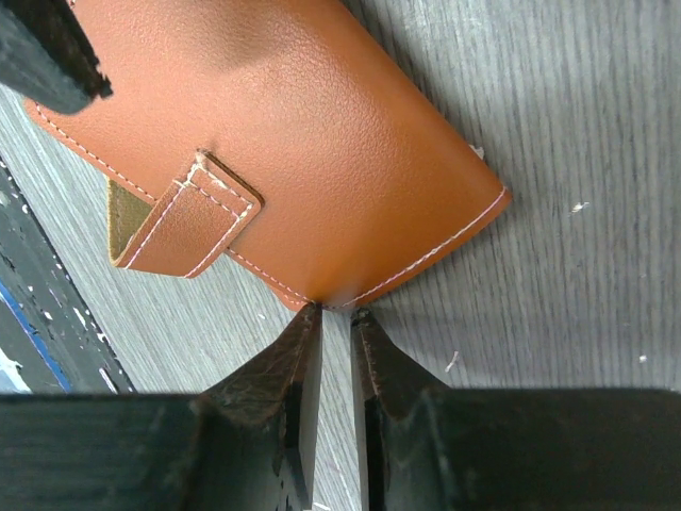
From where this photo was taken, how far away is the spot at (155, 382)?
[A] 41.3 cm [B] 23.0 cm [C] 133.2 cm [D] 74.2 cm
[B] 23.0 cm
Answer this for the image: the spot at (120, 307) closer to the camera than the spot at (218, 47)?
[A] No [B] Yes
[A] No
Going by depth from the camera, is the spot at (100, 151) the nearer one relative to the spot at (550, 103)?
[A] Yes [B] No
[B] No
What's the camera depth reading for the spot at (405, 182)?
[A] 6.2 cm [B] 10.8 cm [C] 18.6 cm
[B] 10.8 cm
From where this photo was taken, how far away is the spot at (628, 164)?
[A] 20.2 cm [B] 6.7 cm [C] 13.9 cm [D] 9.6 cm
[D] 9.6 cm
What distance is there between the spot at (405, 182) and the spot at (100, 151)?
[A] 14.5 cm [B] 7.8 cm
[B] 7.8 cm
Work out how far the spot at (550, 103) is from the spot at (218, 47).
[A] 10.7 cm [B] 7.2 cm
[B] 7.2 cm
